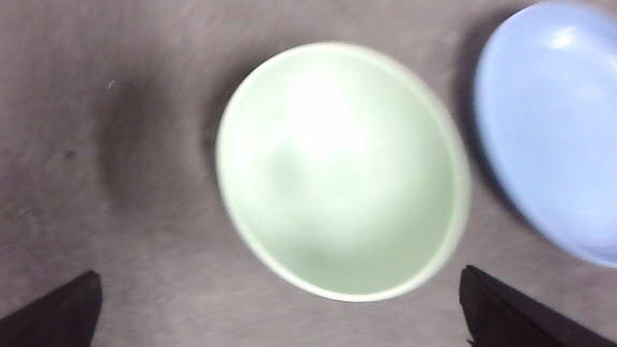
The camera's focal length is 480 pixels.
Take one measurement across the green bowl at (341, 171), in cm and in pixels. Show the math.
True span ≈ 13.9 cm
Edges: (296, 47), (389, 297)
Span in pixels = √((389 − 296)² + (297 − 47)²) = 267 px
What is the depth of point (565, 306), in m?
0.33
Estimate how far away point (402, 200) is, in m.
0.29
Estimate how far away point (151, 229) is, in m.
0.27
